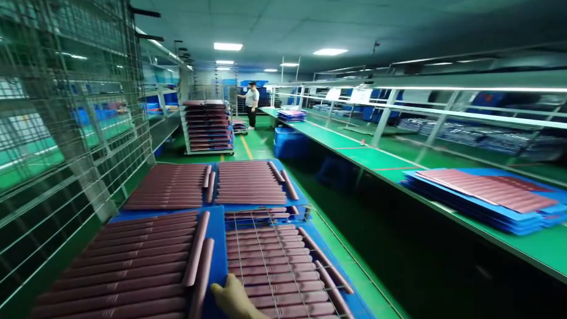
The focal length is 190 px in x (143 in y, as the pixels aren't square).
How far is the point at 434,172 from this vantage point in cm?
145.2

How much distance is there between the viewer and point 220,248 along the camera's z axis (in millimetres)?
501

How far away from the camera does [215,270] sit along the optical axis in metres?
0.44

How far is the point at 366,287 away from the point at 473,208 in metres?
0.88

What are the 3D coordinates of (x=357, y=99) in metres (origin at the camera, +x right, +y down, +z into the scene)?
(0.729, -0.801, 2.055)

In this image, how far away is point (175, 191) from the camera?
783 mm

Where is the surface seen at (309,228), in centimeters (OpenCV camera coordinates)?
(8.8, 33.3, 75.0)

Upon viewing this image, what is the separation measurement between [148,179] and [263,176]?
56.2 cm

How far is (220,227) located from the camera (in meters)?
0.57

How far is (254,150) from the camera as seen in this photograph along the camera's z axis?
13.596 ft

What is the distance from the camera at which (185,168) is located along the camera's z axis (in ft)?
3.30

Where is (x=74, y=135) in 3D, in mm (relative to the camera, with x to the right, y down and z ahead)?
(-532, -81, 412)

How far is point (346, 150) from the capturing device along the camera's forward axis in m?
2.02

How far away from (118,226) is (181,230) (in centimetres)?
20.4

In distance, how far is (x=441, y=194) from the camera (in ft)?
3.97

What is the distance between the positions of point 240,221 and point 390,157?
1.60m
